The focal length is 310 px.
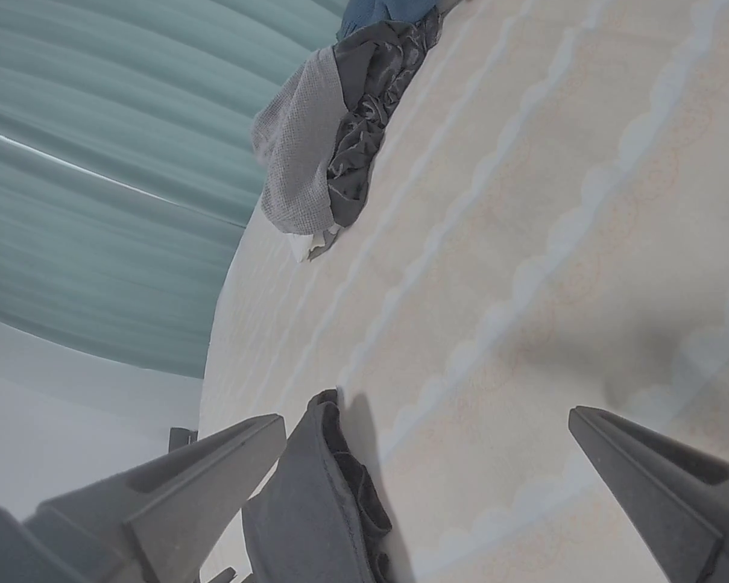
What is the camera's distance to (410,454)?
0.576 feet

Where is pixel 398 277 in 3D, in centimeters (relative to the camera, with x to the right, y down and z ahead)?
(2.5, -1.0, 22.9)

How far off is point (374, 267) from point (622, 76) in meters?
0.218

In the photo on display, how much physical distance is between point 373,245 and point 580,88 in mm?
199

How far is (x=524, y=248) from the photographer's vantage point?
0.457 ft

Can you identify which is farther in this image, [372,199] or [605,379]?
[372,199]

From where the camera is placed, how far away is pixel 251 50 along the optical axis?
113.1cm

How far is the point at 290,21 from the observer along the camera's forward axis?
1076 millimetres

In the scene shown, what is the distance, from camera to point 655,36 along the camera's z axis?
0.081 m

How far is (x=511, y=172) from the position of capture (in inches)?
6.12

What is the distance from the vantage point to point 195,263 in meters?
1.859

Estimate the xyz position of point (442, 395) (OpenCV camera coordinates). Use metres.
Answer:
(0.042, 0.058, 0.166)

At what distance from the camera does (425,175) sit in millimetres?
231

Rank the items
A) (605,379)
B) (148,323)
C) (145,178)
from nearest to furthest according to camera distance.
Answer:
(605,379) → (145,178) → (148,323)

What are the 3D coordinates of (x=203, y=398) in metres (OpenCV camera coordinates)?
(-0.665, 0.438, 1.216)

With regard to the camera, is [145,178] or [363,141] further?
[145,178]

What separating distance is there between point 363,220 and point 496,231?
0.169 meters

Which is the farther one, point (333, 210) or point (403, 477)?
point (333, 210)

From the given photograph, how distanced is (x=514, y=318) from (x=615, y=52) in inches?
6.03

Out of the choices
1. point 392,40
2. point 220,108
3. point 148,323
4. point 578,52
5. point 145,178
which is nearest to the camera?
point 578,52

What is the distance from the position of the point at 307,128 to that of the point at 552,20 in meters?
0.247

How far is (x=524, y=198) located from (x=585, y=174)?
3.5 centimetres

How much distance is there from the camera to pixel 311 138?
1.010 ft
